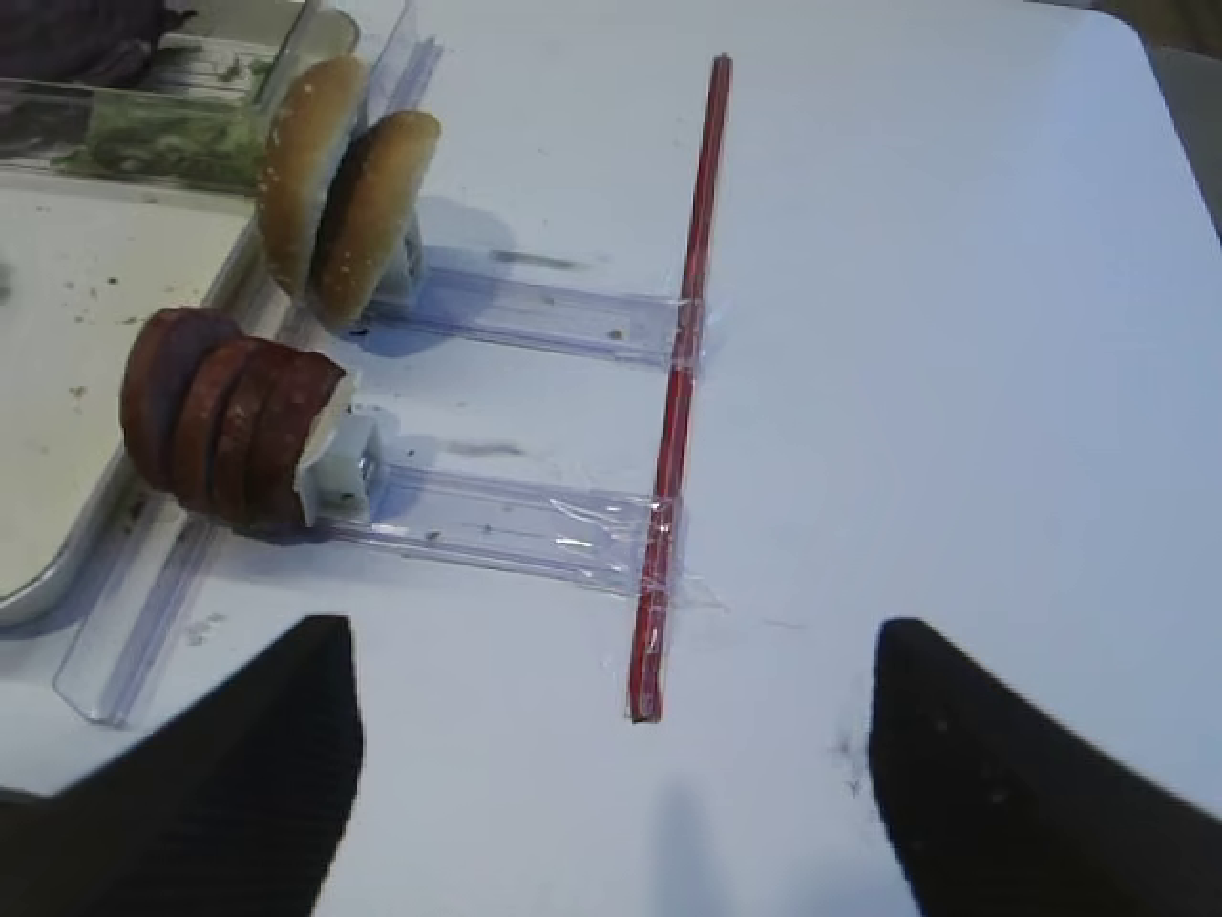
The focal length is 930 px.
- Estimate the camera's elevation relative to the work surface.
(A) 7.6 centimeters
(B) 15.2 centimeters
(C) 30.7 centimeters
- C
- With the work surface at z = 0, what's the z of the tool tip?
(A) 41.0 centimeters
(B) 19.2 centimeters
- B
